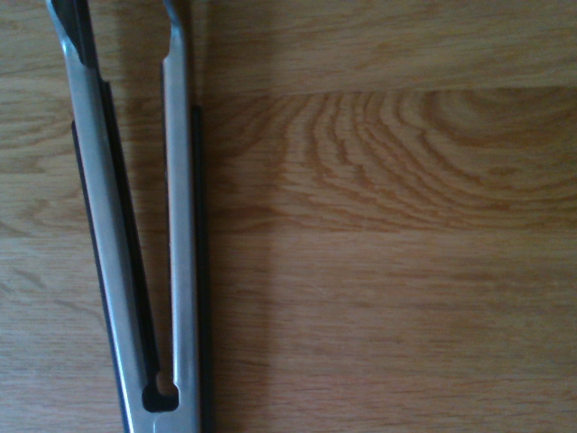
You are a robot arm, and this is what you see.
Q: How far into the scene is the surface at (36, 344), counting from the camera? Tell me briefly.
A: 0.200 metres, roughly.
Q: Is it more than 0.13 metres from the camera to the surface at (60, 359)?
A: Yes
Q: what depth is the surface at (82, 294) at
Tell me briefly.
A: 0.200 metres.
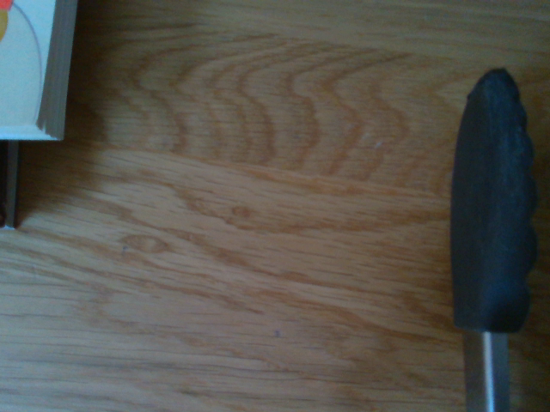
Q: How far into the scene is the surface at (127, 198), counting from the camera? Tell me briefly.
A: 0.180 metres, roughly.
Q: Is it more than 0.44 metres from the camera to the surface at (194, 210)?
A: No
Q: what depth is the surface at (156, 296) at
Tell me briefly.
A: 0.173 metres.
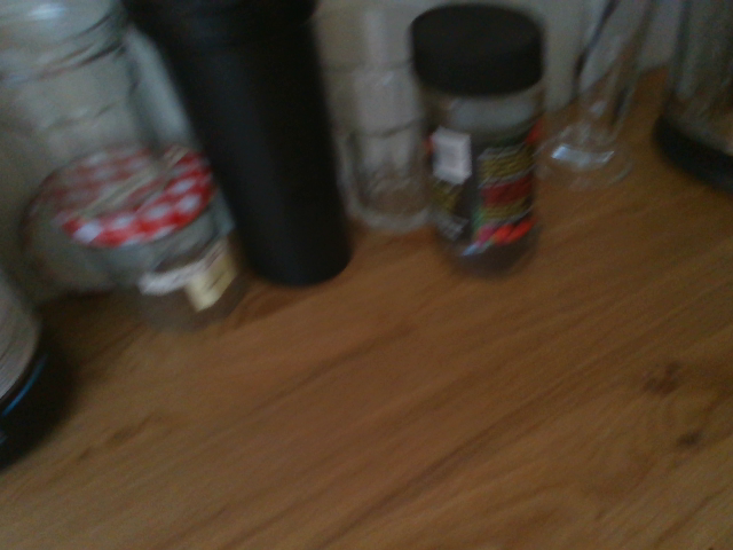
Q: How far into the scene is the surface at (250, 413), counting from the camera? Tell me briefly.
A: 0.369 metres, roughly.
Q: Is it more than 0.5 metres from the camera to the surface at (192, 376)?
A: No
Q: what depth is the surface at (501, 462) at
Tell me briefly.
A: 0.340 metres.
